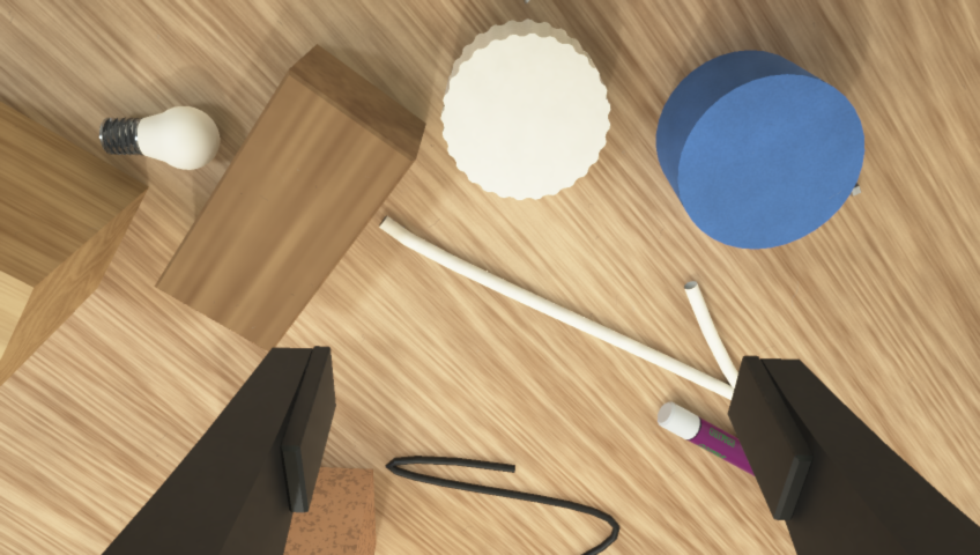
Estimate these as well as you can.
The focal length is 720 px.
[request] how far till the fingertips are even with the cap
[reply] around 4.8 in
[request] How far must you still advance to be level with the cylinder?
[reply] around 4.4 in
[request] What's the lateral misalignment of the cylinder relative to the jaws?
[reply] right 2.8 in
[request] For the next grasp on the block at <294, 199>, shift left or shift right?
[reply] left
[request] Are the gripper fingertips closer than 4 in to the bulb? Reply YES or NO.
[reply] NO
